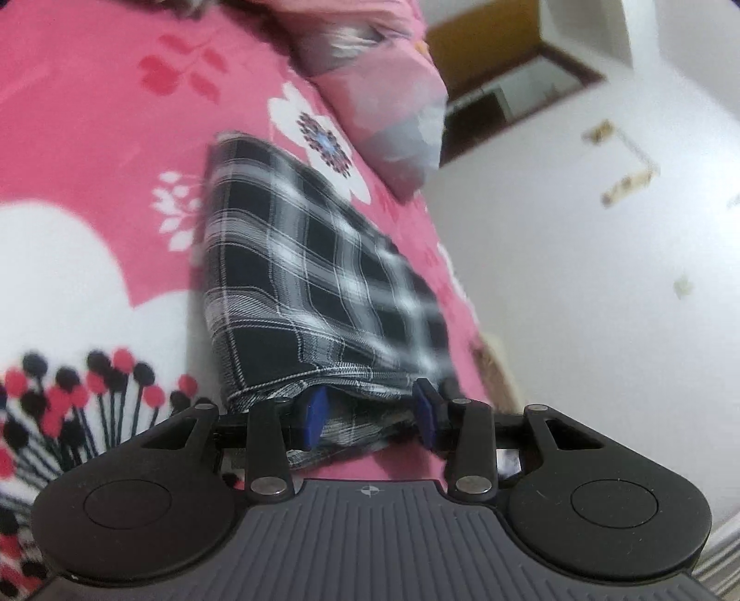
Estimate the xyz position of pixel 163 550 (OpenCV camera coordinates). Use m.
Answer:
(-0.033, 0.040, 0.037)

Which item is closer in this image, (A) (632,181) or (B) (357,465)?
(B) (357,465)

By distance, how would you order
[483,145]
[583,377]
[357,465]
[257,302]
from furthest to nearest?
[483,145] → [583,377] → [357,465] → [257,302]

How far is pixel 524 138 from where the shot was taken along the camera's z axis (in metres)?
1.820

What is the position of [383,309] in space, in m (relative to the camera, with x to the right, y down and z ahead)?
(0.009, 0.004, 0.257)

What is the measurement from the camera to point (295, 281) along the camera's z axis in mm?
189

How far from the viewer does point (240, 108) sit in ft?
1.032

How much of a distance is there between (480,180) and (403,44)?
1.470m

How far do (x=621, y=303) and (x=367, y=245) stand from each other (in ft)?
4.790

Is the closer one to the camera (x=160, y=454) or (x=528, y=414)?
(x=160, y=454)

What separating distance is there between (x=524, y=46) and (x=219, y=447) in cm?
309.5

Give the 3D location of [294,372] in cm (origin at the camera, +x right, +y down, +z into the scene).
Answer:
(-3.4, 3.0, 14.6)

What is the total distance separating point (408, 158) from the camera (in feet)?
2.097

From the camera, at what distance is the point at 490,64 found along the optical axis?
2.138 meters

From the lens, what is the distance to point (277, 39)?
520 millimetres

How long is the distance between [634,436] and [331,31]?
63.88 inches

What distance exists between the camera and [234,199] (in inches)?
7.25

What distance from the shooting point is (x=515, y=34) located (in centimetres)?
183.5

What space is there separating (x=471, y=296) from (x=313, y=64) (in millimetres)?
1346

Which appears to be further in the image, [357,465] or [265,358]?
[357,465]

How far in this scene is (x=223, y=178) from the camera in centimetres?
19.3

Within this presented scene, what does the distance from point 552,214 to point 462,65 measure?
1.450m

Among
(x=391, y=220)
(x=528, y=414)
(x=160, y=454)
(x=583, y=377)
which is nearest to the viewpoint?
(x=160, y=454)
